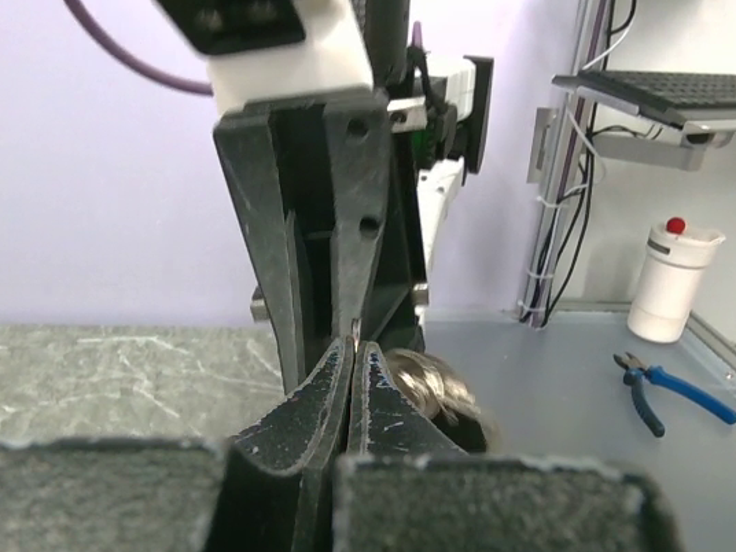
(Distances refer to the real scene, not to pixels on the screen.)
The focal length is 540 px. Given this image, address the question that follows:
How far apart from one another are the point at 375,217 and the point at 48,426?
540 mm

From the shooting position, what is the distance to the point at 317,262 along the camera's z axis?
208mm

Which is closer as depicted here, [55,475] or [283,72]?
[55,475]

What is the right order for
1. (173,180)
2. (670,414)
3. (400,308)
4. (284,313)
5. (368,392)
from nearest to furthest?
(368,392) < (284,313) < (400,308) < (670,414) < (173,180)

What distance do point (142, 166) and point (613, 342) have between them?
696mm

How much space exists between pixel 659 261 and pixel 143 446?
80.9cm

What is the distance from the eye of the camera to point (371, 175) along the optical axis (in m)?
0.182

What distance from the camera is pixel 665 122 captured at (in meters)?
0.498

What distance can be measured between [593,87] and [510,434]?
380mm

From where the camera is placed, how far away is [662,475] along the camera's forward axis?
0.530 m

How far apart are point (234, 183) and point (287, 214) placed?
0.021 metres

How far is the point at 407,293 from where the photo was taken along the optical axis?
8.66 inches

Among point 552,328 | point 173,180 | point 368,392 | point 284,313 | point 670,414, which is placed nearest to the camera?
point 368,392

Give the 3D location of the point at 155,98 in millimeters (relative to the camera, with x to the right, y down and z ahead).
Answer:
(-266, -223, 682)

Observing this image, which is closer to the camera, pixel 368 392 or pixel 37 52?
pixel 368 392

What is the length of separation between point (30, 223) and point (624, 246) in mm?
885

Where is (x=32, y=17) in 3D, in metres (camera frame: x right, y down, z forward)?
(-0.393, -0.303, 0.638)

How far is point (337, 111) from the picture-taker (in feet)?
0.589

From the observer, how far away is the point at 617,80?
0.550m

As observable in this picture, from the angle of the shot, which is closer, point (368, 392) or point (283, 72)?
point (368, 392)

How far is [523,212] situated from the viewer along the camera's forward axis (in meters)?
0.781

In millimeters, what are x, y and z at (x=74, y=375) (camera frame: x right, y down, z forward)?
(-352, 120, 647)

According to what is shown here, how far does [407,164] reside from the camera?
0.210m
